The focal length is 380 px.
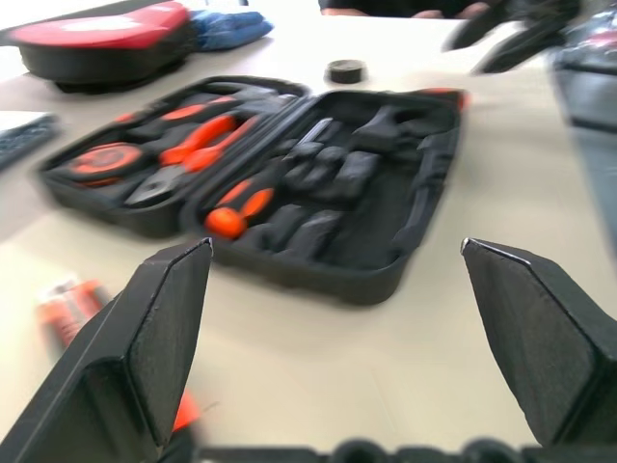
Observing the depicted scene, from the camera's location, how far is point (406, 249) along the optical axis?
0.653ft

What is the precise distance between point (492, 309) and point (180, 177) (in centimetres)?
22.3

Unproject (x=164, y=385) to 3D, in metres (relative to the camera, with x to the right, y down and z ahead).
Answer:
(-0.027, 0.028, 0.069)

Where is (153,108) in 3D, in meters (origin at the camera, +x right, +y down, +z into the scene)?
(-0.150, -0.119, 0.364)

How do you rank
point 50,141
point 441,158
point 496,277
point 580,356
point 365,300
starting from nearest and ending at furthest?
point 580,356, point 496,277, point 365,300, point 441,158, point 50,141

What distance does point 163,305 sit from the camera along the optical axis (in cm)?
7.0

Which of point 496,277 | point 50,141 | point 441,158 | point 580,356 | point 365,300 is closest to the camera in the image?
point 580,356

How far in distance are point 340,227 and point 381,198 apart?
4.3 centimetres

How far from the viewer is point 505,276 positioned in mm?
83

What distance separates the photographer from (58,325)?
0.593ft

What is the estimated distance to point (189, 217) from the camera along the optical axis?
226mm

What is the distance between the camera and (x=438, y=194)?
23.6cm

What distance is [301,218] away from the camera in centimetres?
22.4

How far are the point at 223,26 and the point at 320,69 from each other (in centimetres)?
21.1

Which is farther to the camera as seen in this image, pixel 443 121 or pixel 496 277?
pixel 443 121

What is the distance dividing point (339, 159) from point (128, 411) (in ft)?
0.768

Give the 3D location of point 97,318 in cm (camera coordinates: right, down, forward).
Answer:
(-3.6, 1.5, 6.5)

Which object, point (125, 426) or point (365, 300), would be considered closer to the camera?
point (125, 426)

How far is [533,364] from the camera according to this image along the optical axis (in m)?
0.072

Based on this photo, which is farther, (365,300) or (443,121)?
(443,121)

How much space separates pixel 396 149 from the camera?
297mm

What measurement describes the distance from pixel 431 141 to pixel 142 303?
0.855ft

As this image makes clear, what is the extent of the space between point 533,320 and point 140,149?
29.7cm
